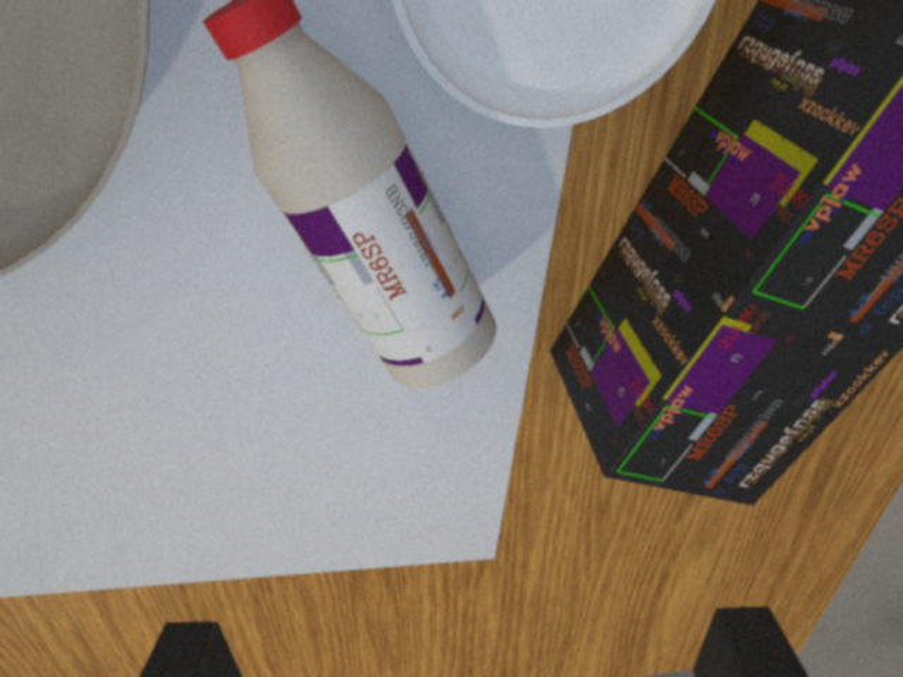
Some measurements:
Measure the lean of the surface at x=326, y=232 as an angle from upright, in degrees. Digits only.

66

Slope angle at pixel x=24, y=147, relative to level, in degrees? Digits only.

20

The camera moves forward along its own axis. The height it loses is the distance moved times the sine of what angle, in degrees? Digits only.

53

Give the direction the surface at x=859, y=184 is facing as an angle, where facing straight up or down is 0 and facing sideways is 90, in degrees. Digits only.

0

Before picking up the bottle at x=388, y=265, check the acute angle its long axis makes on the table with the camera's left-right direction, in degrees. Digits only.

66

